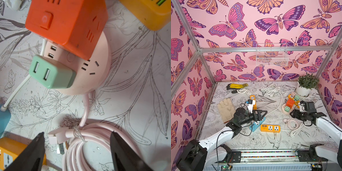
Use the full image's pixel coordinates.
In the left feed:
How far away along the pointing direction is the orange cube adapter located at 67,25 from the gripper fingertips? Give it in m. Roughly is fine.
roughly 0.03 metres
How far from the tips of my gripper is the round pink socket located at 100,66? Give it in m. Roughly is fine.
roughly 0.08 metres
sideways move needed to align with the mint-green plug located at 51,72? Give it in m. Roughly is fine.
left: 0.03 metres
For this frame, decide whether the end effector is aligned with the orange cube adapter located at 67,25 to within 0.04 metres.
no
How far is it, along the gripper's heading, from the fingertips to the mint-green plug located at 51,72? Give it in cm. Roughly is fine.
roughly 3 centimetres
